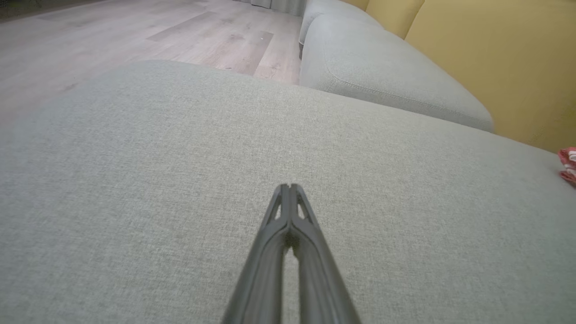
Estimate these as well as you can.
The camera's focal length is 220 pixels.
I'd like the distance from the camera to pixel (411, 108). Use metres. Roughly 0.595 m
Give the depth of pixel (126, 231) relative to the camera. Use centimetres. Roughly 14.7 cm
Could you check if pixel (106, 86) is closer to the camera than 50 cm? Yes
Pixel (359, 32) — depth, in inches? Roughly 38.4 in
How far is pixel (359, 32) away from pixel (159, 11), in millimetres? Roughly 1909 mm
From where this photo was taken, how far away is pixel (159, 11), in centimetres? Roughly 188.9 cm
